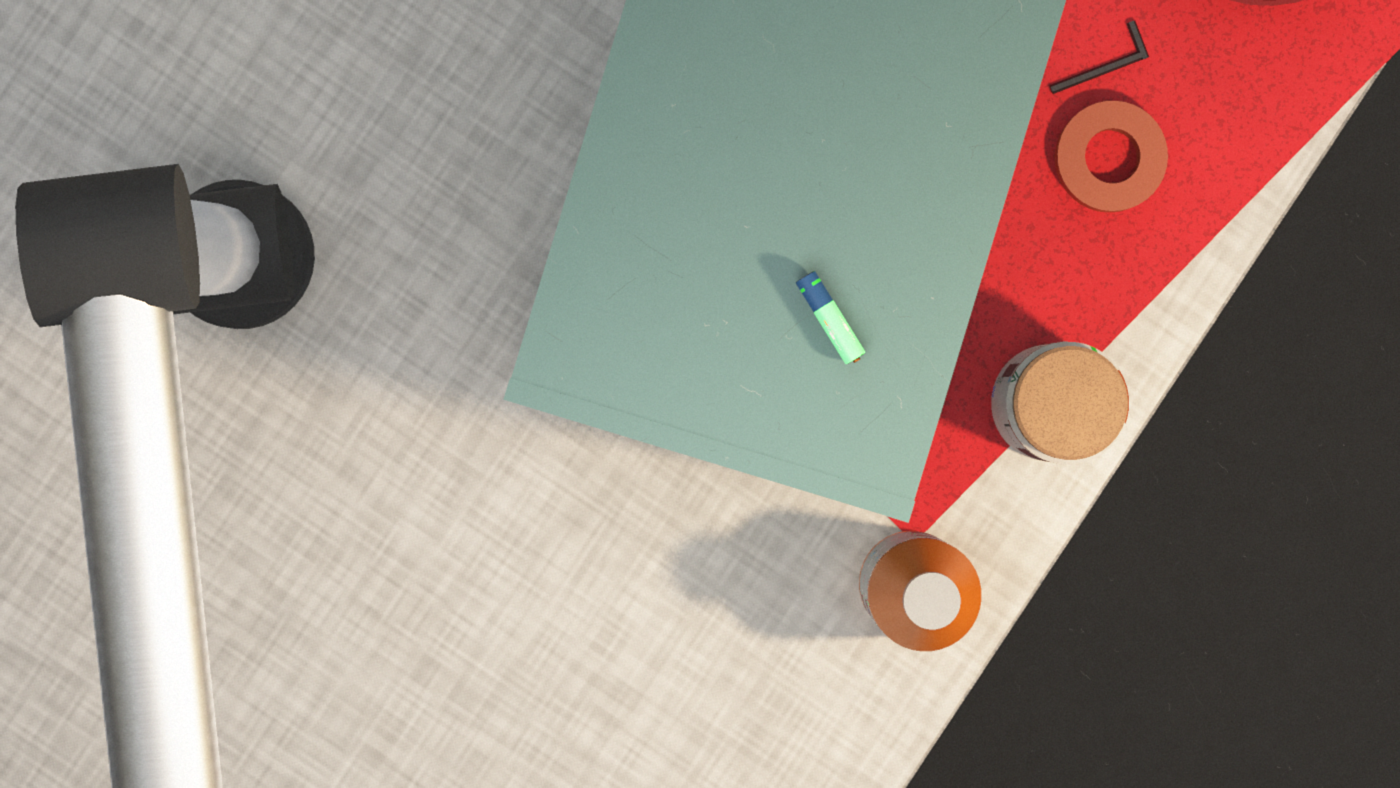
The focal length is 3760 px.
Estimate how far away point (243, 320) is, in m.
2.153
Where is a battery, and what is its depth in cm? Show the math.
Pixel: (830, 318)
Opposite edges: (804, 276), (856, 360)
Apparent span = sqrt((856 - 804)^2 + (360 - 276)^2) = 99 px
True span: about 4.5 cm
Depth = focal length * true span / apparent span = 3760 * 4.5 / 99 = 170.9 cm
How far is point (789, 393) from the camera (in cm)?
171.3
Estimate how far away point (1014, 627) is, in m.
3.071
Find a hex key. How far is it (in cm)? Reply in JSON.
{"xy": [1109, 65], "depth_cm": 218.2}
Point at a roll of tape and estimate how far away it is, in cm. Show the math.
Pixel: (1143, 144)
Opposite edges: (1071, 196), (1150, 117)
Apparent span = sqrt((1150 - 1071)^2 + (196 - 117)^2) = 112 px
True span: about 6.5 cm
Depth = focal length * true span / apparent span = 3760 * 6.5 / 112 = 218.2 cm
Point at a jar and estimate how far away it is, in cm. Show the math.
Pixel: (1060, 402)
Opposite edges: (1060, 342), (1060, 463)
Apparent span = 463 - 342 = 121 px
True span: about 6.6 cm
Depth = focal length * true span / apparent span = 3760 * 6.6 / 121 = 205.1 cm
